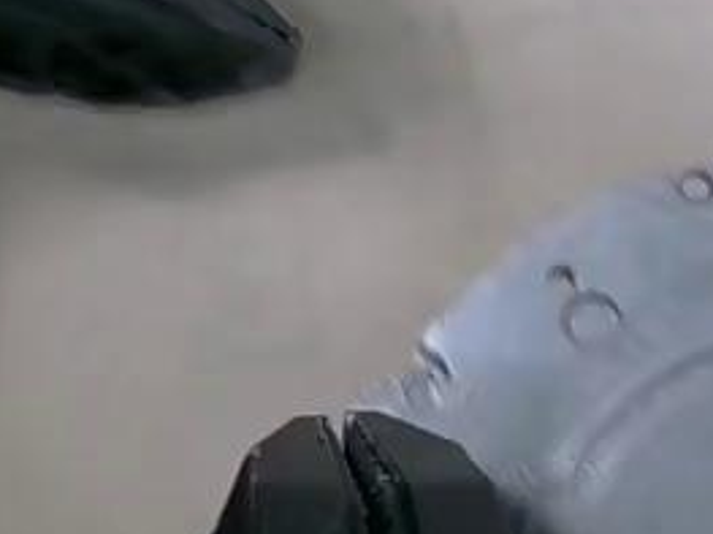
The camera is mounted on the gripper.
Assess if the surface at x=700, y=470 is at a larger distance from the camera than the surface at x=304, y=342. no
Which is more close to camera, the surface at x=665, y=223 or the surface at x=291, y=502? the surface at x=291, y=502
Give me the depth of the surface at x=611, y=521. 92 millimeters
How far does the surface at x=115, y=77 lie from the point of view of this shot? 157 millimeters
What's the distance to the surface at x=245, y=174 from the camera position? 178 millimeters
